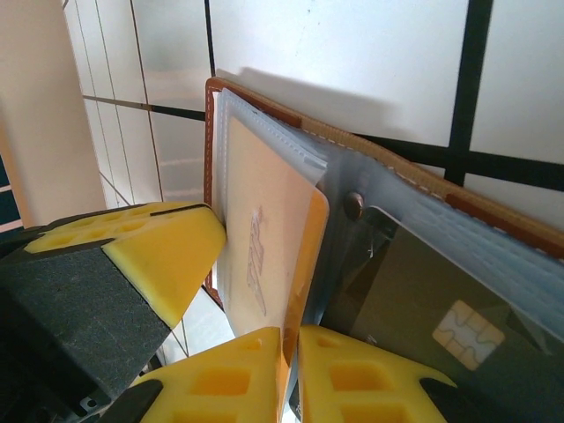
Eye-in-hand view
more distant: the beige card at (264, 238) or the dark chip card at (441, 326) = beige card
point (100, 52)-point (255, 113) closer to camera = point (255, 113)
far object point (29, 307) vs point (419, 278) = point (29, 307)
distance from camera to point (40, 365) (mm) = 112
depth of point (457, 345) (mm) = 62
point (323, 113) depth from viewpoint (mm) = 87
